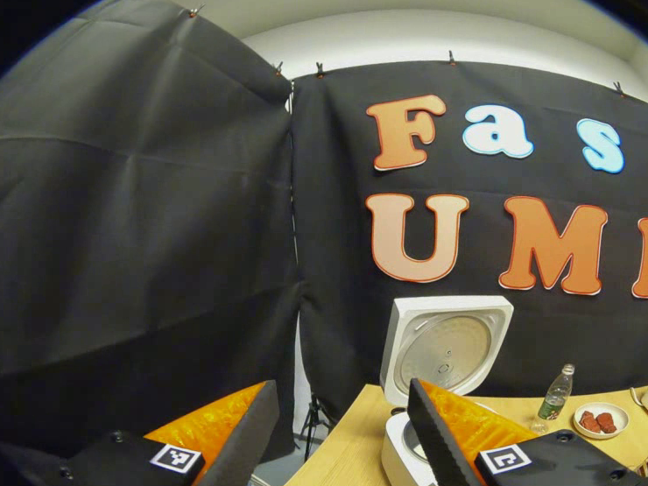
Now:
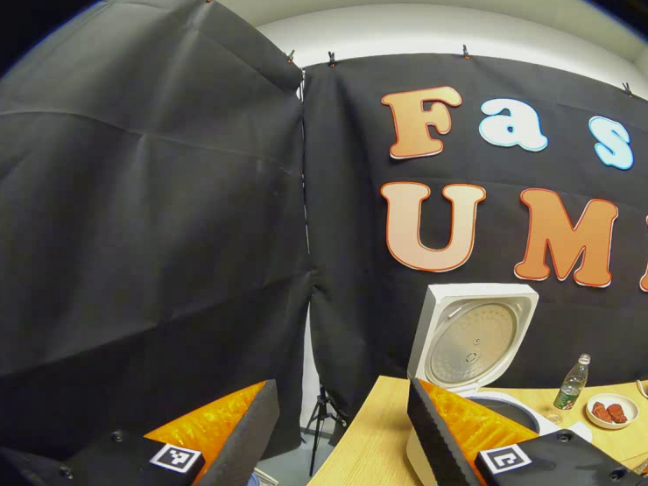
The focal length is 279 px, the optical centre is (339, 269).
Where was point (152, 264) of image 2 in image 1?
[141, 277]
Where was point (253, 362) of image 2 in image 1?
[242, 370]
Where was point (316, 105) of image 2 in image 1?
[304, 117]
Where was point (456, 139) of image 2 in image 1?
[440, 149]
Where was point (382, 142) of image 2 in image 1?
[367, 154]
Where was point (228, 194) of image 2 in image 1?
[214, 210]
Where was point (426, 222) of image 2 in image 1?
[410, 234]
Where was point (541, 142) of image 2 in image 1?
[527, 148]
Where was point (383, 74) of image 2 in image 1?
[370, 84]
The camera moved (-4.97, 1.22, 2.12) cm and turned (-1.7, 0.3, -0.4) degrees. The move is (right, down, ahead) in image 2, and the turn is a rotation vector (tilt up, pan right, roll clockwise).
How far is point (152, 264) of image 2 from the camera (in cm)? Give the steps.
In image 1: (141, 277)
Lens distortion: too large to triangulate
Depth ≈ 40.4 cm
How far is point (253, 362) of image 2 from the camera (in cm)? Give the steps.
In image 1: (242, 370)
Lens distortion: too large to triangulate
Depth ≈ 69.9 cm
